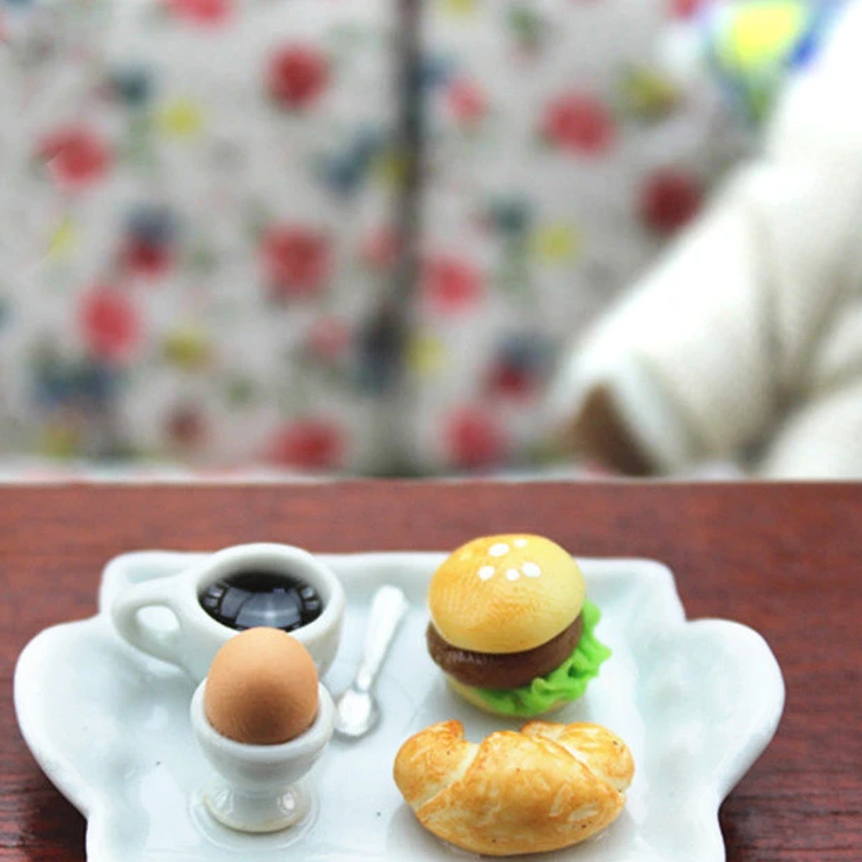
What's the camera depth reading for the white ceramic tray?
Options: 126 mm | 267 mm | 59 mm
126 mm
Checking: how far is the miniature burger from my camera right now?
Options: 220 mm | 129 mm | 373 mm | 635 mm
129 mm
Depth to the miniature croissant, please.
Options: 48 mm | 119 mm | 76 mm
119 mm
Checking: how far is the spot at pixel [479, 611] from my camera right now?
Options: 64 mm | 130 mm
130 mm
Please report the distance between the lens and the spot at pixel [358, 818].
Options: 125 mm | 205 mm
125 mm
